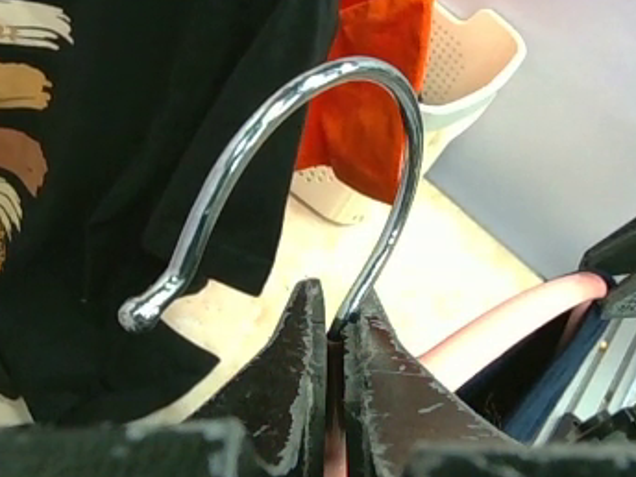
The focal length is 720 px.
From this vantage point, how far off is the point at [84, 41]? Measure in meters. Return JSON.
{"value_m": 0.382}
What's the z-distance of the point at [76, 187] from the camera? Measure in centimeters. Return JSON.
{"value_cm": 43.4}
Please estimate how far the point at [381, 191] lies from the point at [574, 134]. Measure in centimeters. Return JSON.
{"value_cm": 45.6}
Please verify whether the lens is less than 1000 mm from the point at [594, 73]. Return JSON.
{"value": true}
